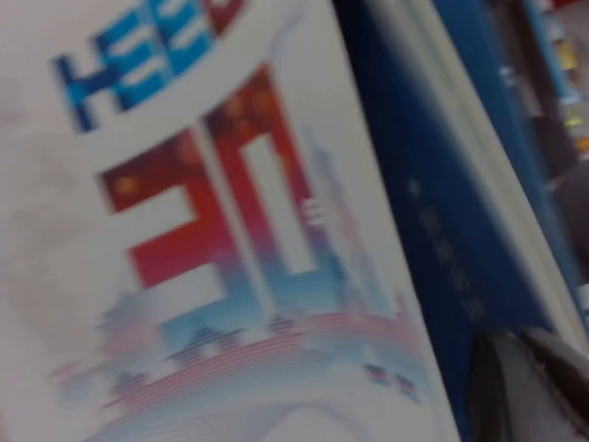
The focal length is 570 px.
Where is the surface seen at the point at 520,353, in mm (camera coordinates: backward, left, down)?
(-98, -39, 23)

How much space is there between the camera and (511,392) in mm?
86

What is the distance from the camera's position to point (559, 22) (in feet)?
5.196

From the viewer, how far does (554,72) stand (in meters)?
1.579

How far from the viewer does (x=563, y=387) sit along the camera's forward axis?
0.090 metres

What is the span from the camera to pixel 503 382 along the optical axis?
0.294 feet

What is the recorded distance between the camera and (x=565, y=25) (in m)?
1.594

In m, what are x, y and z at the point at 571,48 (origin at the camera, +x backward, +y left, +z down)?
(-1.603, -0.772, -0.481)

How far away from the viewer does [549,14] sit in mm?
1580

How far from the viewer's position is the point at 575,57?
1.599 metres

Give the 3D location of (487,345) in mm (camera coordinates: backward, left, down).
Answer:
(-103, -35, 23)

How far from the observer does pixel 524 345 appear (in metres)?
0.101
